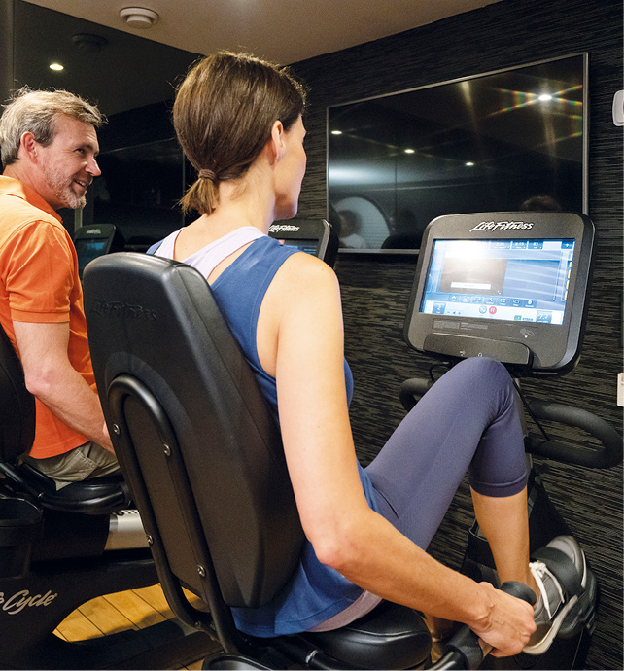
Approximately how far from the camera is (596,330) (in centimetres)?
217

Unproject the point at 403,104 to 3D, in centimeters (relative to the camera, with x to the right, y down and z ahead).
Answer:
(41, -103, 276)

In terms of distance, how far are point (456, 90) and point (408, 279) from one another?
82 cm

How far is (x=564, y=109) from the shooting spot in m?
2.18

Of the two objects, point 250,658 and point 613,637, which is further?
point 613,637

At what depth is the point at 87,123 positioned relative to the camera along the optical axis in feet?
6.62

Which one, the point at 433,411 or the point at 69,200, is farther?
the point at 69,200

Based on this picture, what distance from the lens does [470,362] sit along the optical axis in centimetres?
120

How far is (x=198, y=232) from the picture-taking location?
42.3 inches

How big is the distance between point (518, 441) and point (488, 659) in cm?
65

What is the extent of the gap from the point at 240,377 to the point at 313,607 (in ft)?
1.26

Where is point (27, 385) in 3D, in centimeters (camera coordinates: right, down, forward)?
(-71, 13, 155)

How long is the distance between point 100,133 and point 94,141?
5.10 ft

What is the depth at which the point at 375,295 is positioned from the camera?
2998mm

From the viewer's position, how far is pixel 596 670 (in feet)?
7.18

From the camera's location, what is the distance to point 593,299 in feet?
7.15

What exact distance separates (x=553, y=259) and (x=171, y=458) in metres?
1.04

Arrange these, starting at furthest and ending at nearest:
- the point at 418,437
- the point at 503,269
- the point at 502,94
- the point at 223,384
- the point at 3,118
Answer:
the point at 502,94 → the point at 3,118 → the point at 503,269 → the point at 418,437 → the point at 223,384

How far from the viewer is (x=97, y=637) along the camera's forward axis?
1.90 metres

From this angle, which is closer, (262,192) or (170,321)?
(170,321)

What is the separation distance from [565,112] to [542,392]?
1.02 meters

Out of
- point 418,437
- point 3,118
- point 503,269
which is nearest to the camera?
point 418,437

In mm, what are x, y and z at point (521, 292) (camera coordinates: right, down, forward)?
(515, -106, 1515)
